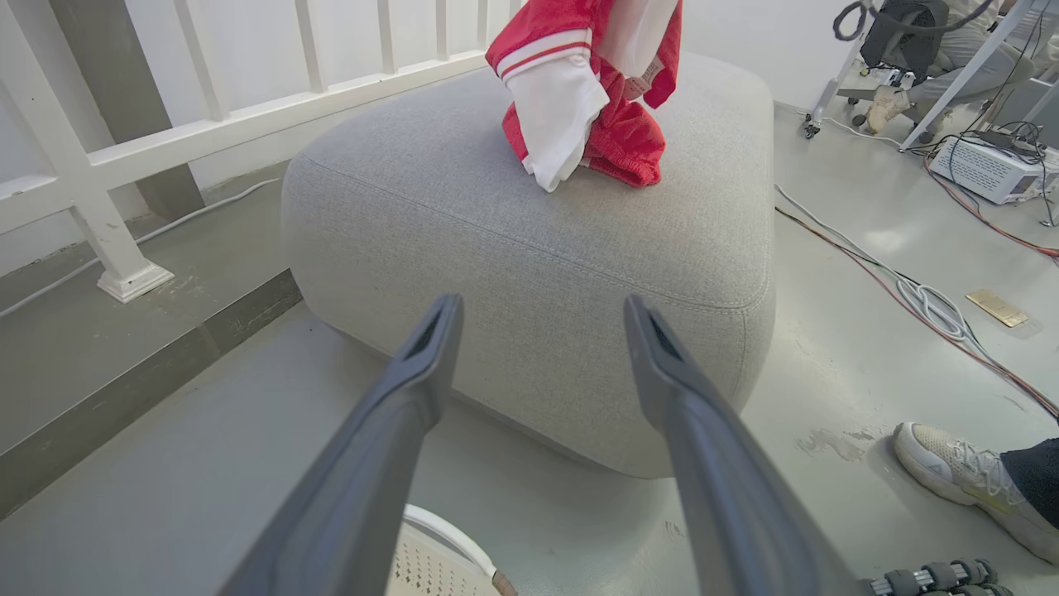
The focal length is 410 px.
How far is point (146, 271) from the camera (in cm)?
55.6
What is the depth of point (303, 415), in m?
0.528
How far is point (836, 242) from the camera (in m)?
1.132
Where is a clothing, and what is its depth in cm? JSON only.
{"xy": [620, 141], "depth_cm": 37.3}
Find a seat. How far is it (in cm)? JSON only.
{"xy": [530, 272], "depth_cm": 34.6}
